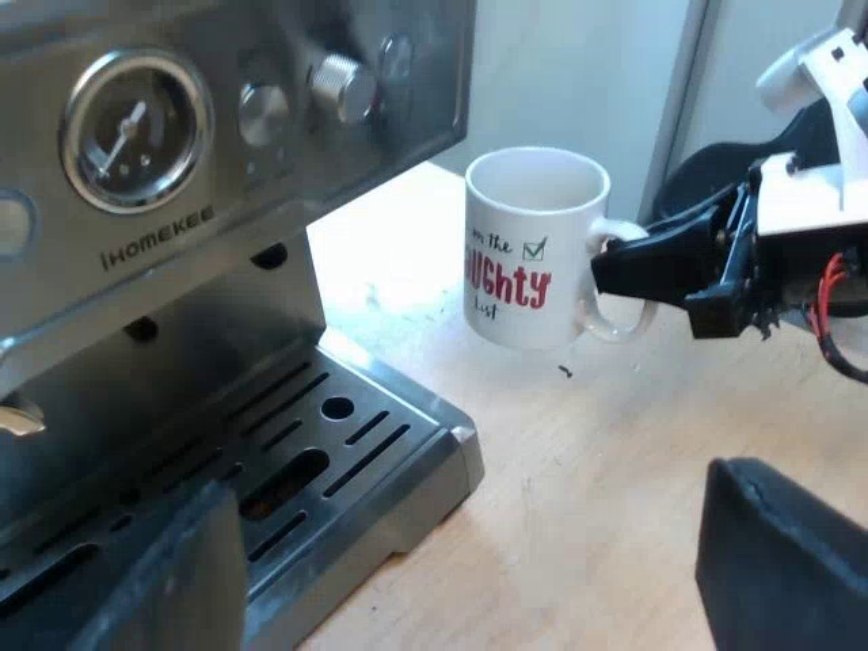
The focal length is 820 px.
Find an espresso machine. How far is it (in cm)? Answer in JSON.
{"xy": [204, 149], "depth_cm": 24.3}
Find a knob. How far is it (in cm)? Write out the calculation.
Position in the image: (342, 84)
Endpoints: (319, 64), (369, 108)
Size in pixels = √((369 − 319)² + (108 − 64)²) = 67 px
True size ≈ 2.2 cm
Depth = focal length × true size ÷ size in pixels = 820 × 2.2 ÷ 67 = 26.9 cm
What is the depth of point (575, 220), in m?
0.430
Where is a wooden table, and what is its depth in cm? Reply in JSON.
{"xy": [610, 475], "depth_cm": 51.0}
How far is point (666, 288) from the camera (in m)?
0.414
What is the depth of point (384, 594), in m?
0.438
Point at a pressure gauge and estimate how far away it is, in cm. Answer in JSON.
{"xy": [133, 129], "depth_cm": 22.4}
